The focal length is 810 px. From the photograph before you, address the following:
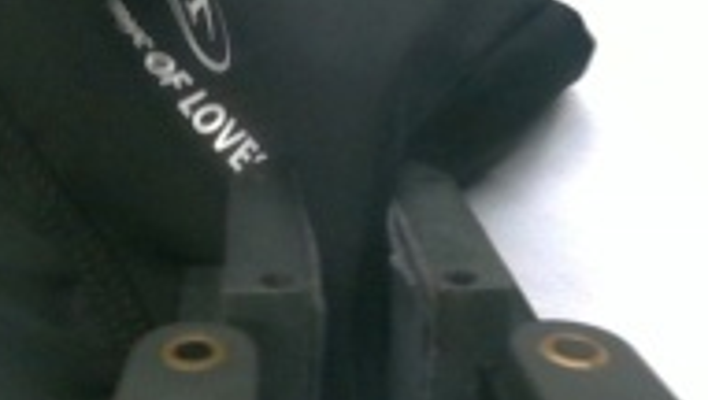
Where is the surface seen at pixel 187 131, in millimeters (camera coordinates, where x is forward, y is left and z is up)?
(124, 26, 11)

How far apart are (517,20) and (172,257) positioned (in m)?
0.066

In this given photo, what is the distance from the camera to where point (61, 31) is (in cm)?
13.8

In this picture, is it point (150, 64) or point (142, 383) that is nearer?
point (142, 383)

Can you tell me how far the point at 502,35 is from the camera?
0.433 feet

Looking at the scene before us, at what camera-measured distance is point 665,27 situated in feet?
0.515

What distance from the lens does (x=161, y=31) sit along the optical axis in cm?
13.6

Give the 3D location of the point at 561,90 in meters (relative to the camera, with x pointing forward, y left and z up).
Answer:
(0.143, -0.035, 0.019)

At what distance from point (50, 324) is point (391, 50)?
0.215 feet

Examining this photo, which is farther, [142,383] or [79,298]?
[79,298]

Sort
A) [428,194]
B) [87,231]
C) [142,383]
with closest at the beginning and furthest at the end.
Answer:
[142,383] → [428,194] → [87,231]

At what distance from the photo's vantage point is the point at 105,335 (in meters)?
0.118

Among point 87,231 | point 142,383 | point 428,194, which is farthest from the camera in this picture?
point 87,231

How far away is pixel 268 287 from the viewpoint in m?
0.077

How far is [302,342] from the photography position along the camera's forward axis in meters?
0.077

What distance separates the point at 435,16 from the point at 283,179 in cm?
4.0

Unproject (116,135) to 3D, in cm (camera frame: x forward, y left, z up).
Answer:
(12.5, 3.8, 1.0)

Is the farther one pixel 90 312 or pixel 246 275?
pixel 90 312

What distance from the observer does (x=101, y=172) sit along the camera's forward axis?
12.3 cm

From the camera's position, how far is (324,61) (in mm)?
121

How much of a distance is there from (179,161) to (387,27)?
0.038m

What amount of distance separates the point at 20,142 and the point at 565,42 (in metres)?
0.090

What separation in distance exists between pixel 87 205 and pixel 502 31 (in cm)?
7.1
